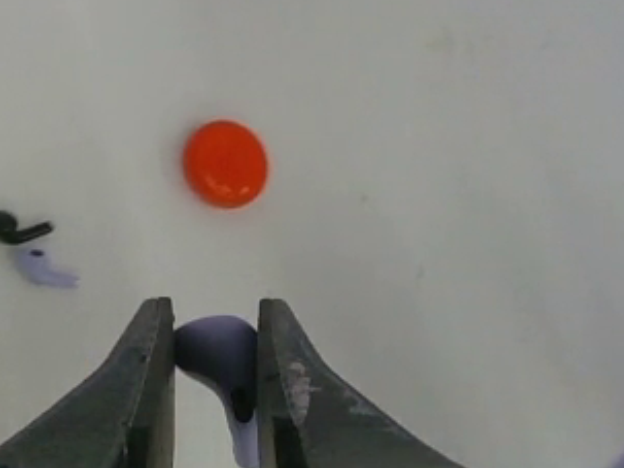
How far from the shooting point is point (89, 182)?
40.7 cm

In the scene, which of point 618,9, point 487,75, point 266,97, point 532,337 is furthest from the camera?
point 618,9

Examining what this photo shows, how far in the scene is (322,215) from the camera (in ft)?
1.557

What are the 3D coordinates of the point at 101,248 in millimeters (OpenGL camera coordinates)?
(-107, -7, -400)

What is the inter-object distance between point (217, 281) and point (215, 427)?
76 millimetres

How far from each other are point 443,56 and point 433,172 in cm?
9.1

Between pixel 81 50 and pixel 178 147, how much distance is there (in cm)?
7.4

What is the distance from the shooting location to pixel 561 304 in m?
0.552

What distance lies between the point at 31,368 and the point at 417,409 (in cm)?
21.9

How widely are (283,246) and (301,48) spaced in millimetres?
132

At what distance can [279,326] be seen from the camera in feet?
0.419

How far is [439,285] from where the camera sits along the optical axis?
505 mm

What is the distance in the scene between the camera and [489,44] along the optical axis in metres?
0.591

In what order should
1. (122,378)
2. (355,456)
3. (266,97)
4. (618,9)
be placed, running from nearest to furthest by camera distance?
(355,456)
(122,378)
(266,97)
(618,9)

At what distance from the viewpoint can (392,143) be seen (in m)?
0.518

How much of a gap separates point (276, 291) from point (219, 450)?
0.091 m

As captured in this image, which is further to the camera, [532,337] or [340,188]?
[532,337]

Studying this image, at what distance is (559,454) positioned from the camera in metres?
0.514

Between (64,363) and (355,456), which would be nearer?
(355,456)

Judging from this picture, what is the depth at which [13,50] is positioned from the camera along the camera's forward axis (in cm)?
40.5

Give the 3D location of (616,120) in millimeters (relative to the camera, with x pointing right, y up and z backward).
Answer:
(232, 87, -639)

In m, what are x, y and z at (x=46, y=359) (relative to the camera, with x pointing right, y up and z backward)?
(-0.126, -0.060, -0.371)

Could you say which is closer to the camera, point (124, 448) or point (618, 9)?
point (124, 448)
